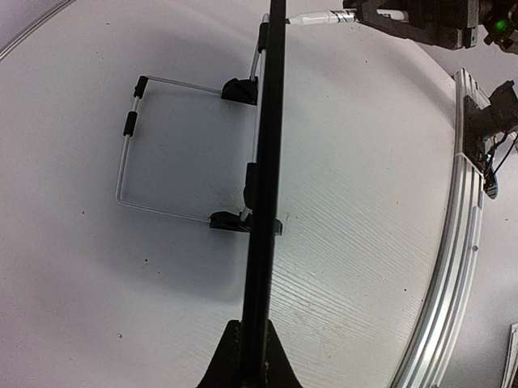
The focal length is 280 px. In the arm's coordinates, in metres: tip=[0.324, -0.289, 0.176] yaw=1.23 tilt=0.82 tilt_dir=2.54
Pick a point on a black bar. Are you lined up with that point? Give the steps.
Black bar: pixel (257, 288)
Spot straight below the gripper: (205, 299)
Offset right in the image ≈ -0.010 m (measured in the arm's xy plane; from this camera angle, the point appears right of the landing spot)
Offset up in the image ≈ 0.016 m
Image right, in the arm's axes = (cos(yaw), sin(yaw)) = (cos(1.23), sin(1.23)) = (0.334, 0.942)
Image up, in the arm's axes = (-sin(yaw), cos(yaw)) = (-0.942, 0.334)
Move = offset right × image right + offset up × image up = -0.010 × (0.334, 0.942) + 0.016 × (-0.942, 0.334) = (-0.018, -0.004) m
Goal = tip + move = (0.324, -0.289) + (-0.018, -0.004) = (0.306, -0.293) m
Length of the move = √((-0.018)² + (-0.004)²) = 0.018 m
Lined up (within 0.02 m)? 0.018 < 0.02, so yes
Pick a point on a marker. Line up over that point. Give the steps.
Marker: pixel (344, 15)
Spot straight below the gripper: (205, 299)
Offset right in the image ≈ 0.058 m
Offset up in the image ≈ 0.177 m
Image right, in the arm's axes = (cos(yaw), sin(yaw)) = (cos(1.23), sin(1.23)) = (0.334, 0.942)
Image up, in the arm's axes = (-sin(yaw), cos(yaw)) = (-0.942, 0.334)
Move = offset right × image right + offset up × image up = 0.058 × (0.334, 0.942) + 0.177 × (-0.942, 0.334) = (-0.147, 0.114) m
Goal = tip + move = (0.324, -0.289) + (-0.147, 0.114) = (0.177, -0.175) m
Length of the move = √((-0.147)² + 0.114²) = 0.186 m
Lined up before moving (within 0.02 m)? 0.186 ≥ 0.02, so no
